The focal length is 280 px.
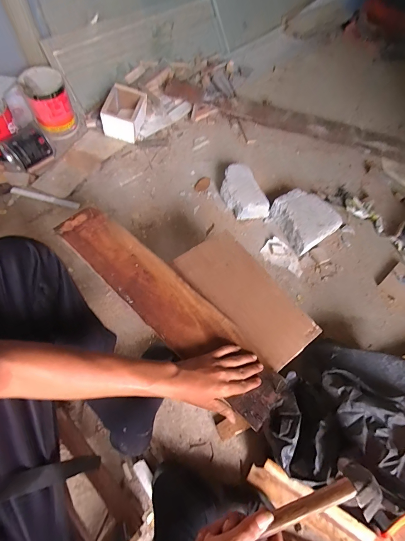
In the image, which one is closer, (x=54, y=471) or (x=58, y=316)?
(x=54, y=471)

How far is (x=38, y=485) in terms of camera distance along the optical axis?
0.355 metres

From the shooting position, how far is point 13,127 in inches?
38.88

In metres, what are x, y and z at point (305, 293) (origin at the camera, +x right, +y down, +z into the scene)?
(0.317, 0.072, 0.872)

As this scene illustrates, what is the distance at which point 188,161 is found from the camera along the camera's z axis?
3.692 ft

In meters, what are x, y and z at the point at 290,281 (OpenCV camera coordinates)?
(0.276, 0.035, 0.892)

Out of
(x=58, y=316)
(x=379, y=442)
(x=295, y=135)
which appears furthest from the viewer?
(x=295, y=135)

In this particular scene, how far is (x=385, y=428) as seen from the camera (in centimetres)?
57.8

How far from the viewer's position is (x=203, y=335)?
1.812ft

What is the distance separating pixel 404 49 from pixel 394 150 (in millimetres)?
903

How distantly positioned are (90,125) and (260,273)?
3.266 feet

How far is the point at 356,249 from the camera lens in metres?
0.964

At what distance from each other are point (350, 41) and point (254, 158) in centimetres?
115.2

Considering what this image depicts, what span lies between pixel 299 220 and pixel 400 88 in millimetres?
1170

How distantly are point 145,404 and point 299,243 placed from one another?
650 mm

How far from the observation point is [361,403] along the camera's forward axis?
0.574m

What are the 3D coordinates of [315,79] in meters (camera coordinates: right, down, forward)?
(0.584, -0.988, 1.469)

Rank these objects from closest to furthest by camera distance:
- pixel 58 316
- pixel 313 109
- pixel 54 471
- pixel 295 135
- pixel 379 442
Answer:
pixel 54 471
pixel 58 316
pixel 379 442
pixel 295 135
pixel 313 109

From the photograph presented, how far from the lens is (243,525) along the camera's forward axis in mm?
343

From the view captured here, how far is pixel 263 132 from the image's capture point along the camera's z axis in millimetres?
1207

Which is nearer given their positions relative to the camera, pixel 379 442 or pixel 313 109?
pixel 379 442

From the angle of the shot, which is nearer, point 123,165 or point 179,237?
point 179,237

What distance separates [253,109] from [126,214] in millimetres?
762
